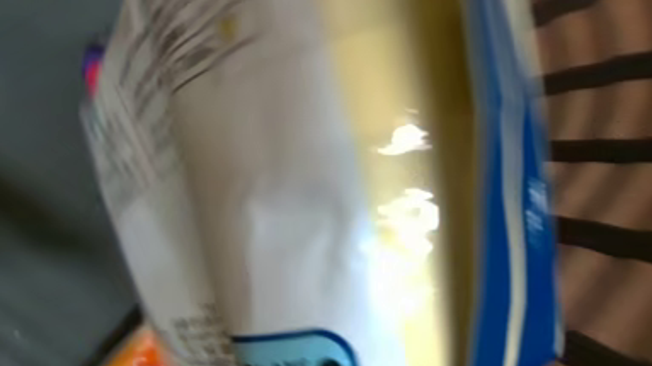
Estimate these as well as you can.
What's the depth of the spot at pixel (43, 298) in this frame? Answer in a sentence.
It's roughly 273 millimetres from the lens.
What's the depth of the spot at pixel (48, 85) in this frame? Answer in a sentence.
It's roughly 272 millimetres from the lens.
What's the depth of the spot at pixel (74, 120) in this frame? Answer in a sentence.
It's roughly 275 millimetres from the lens.
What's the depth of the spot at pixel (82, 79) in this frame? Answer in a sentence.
It's roughly 276 millimetres from the lens.
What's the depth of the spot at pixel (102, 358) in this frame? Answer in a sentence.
It's roughly 280 millimetres from the lens.
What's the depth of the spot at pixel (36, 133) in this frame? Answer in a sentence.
It's roughly 271 millimetres from the lens.
